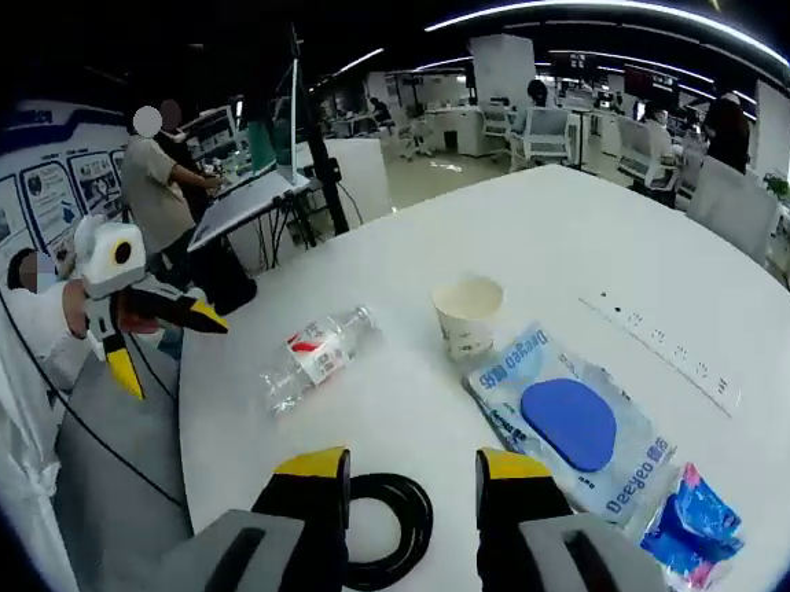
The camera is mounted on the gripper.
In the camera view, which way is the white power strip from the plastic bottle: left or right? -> Right.
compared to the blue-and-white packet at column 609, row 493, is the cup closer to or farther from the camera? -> Farther.
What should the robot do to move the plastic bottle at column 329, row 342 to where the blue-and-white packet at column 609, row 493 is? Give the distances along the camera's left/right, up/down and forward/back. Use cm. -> Right 25 cm, down 12 cm and back 14 cm.
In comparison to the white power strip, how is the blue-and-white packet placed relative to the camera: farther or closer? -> Closer.
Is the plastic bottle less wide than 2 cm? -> No.
